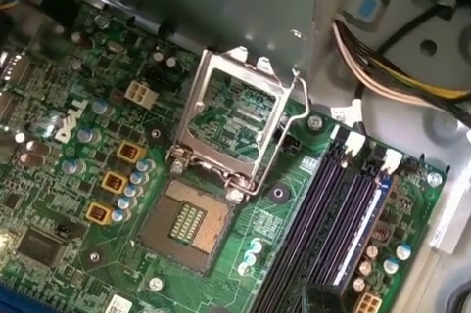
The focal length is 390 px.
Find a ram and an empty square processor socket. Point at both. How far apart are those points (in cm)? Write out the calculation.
Ram: at (364, 221), depth ≈ 20.0 cm
Empty square processor socket: at (191, 221), depth ≈ 21.0 cm
Gap across the image ≈ 9.2 cm
Depth gap = 21.0 − 20.0 = 1.0 cm
Distance = √(gap across the image² + depth gap²) = √(9.2² + 1.0²) = 9.3 cm
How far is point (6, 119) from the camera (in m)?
0.210
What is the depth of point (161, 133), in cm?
21.3
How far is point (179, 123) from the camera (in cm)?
20.0
